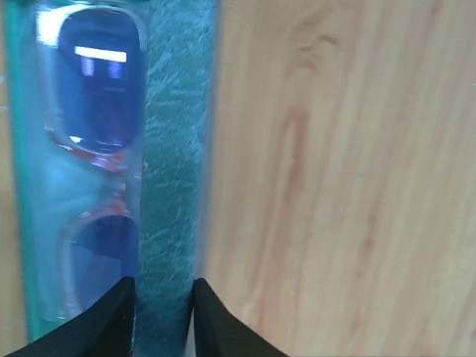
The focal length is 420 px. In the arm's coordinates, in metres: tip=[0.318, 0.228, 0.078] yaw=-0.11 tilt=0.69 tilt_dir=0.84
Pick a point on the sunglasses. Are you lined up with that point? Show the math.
Sunglasses: pixel (94, 147)
Where the gripper would land if it went straight down: (113, 240)
Error right in the image: about -0.006 m
Error up in the image: about 0.043 m
Image right, in the arm's axes = (cos(yaw), sin(yaw)) = (cos(-0.11), sin(-0.11)) = (0.994, -0.110)
Image up, in the arm's axes = (-sin(yaw), cos(yaw)) = (0.110, 0.994)
Move = error right * image right + error up * image up = -0.006 * (0.994, -0.110) + 0.043 * (0.110, 0.994) = (-0.001, 0.043) m
Target = tip + move = (0.318, 0.228) + (-0.001, 0.043) = (0.317, 0.271) m
Length of the move = sqrt((-0.001)^2 + 0.043^2) = 0.043 m
Lined up (within 0.02 m)? 0.043 >= 0.02, so no
